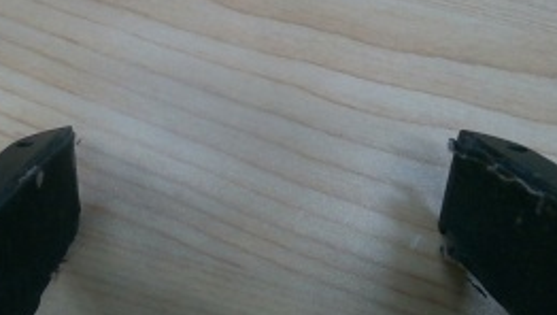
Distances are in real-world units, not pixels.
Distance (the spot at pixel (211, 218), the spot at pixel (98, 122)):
1.8 inches
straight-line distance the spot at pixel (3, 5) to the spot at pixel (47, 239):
4.2 inches
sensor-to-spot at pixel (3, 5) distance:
5.7 inches
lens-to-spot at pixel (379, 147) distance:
5.6 inches
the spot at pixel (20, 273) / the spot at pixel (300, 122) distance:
3.6 inches
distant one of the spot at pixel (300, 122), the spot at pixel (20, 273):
the spot at pixel (300, 122)
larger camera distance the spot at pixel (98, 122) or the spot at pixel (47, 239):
the spot at pixel (98, 122)
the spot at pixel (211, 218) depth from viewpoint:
5.2 inches
